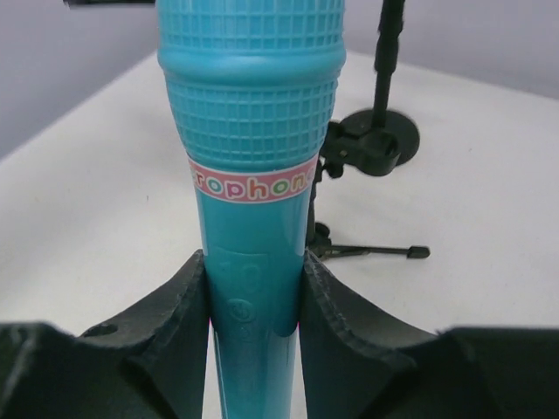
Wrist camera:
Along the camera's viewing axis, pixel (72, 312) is 40.8 cm out.
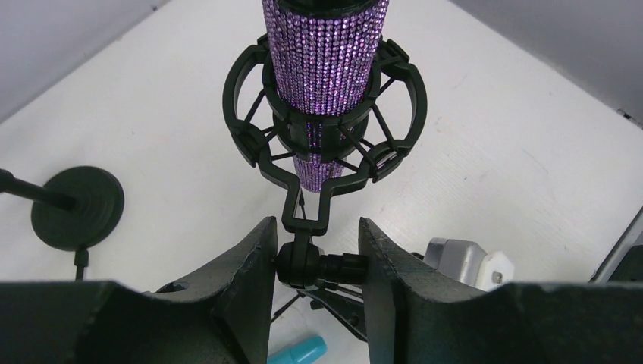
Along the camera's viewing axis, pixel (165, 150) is 44.0 cm out.
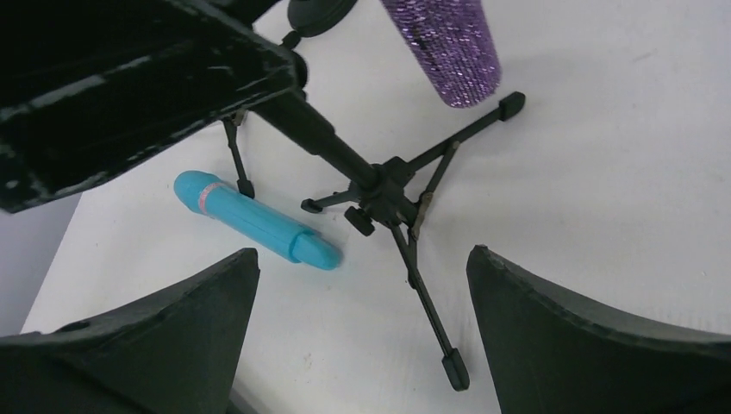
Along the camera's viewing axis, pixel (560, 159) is 23.6 cm out.
